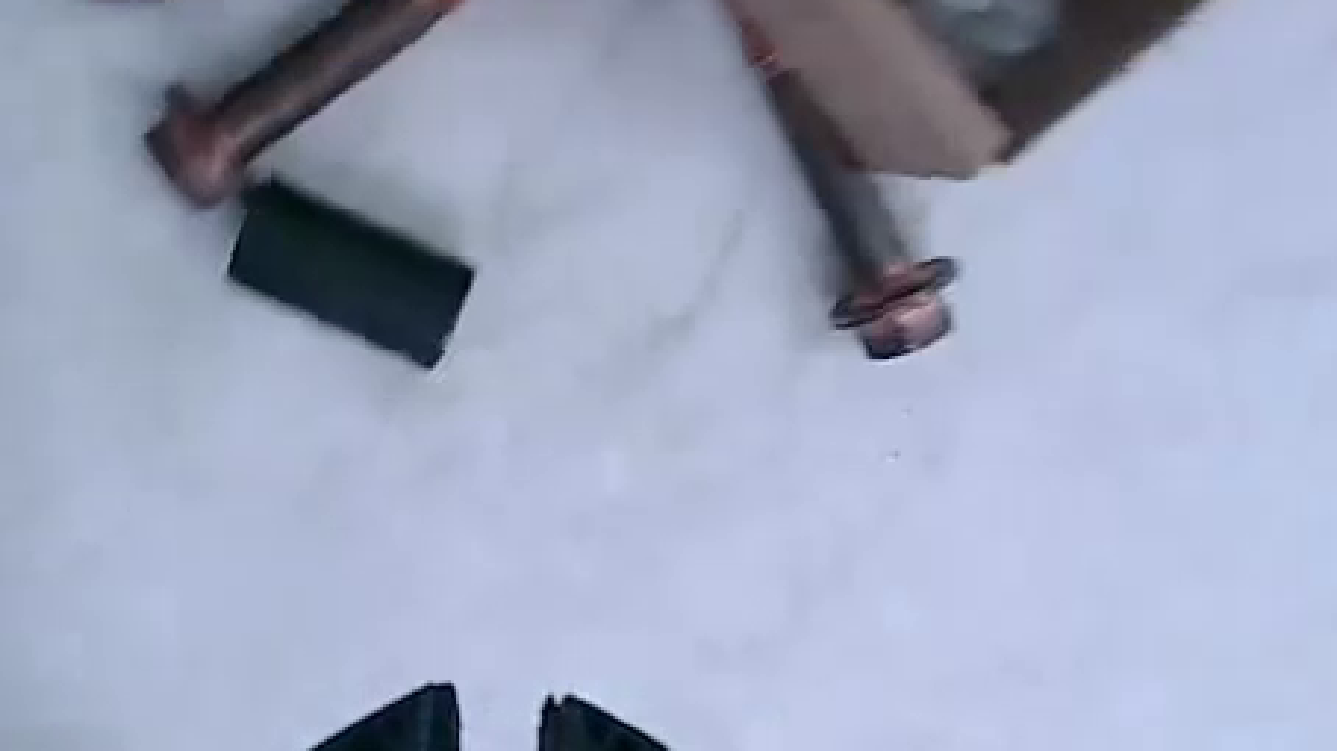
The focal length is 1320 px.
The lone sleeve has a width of 0.017 m.
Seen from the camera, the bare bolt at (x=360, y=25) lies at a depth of 0.185 m.
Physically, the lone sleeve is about 0.034 m in length.
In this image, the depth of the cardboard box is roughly 0.163 m.
